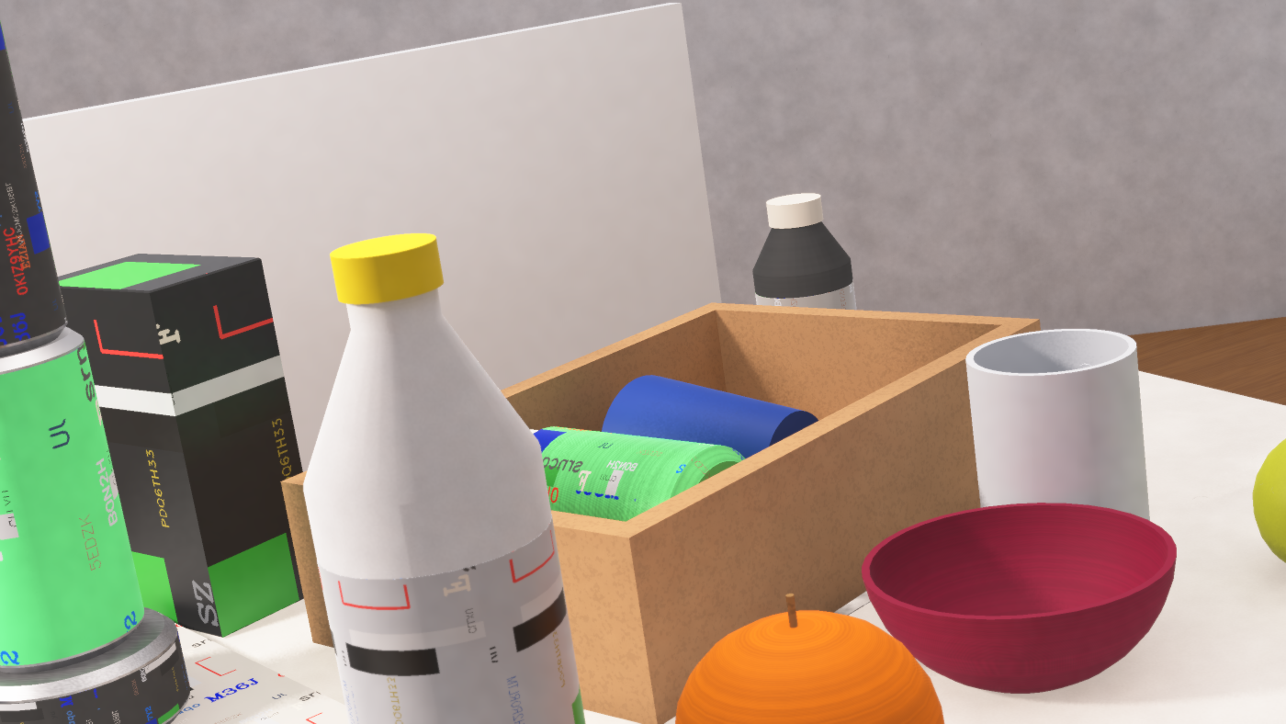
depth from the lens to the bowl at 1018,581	0.740 metres.
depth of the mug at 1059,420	0.734 metres.
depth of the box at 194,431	0.828 metres.
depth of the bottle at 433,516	0.511 metres.
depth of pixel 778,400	0.993 metres.
